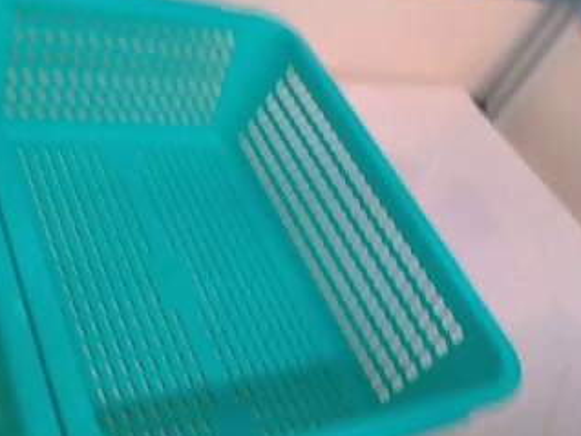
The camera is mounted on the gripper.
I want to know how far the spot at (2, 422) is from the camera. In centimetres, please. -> ~27.5 cm
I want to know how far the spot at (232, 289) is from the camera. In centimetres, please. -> ~49.3 cm
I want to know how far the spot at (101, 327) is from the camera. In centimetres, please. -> ~42.6 cm
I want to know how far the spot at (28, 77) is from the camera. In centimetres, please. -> ~49.1 cm
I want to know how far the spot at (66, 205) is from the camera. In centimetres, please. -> ~48.2 cm
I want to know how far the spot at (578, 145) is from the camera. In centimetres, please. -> ~86.3 cm
